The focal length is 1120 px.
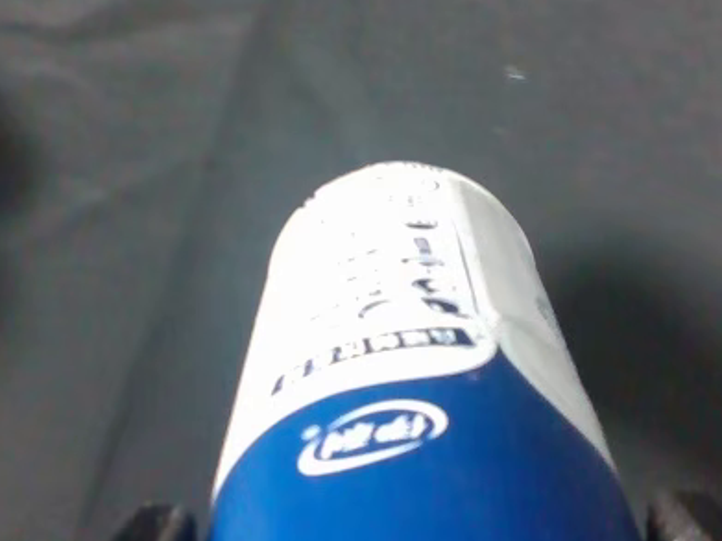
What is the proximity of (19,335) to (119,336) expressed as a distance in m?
0.03

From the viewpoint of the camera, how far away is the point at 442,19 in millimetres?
293

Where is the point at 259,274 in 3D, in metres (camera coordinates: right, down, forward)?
(-0.029, 0.001, 0.316)

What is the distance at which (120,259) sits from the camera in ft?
1.06

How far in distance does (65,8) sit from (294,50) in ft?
0.21

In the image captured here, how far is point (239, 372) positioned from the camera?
32.3 cm

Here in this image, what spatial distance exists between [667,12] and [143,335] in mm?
169

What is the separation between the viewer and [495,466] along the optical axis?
0.10 meters

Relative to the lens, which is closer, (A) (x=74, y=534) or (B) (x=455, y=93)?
(B) (x=455, y=93)

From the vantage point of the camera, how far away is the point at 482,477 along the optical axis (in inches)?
3.66

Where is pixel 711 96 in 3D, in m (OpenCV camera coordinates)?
(0.089, -0.044, 0.286)

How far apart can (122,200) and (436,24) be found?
0.10 metres

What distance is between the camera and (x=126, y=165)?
0.32m

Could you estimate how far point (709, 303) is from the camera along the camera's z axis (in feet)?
0.97

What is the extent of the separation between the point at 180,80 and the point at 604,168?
0.383 feet

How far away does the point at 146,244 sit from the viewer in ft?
1.05

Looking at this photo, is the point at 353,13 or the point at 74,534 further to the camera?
the point at 74,534

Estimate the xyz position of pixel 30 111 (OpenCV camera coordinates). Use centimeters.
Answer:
(-9.1, -4.4, 31.1)

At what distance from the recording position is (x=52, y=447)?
33.9 cm

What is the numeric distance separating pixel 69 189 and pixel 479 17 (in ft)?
0.41

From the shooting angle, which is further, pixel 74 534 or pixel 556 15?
pixel 74 534
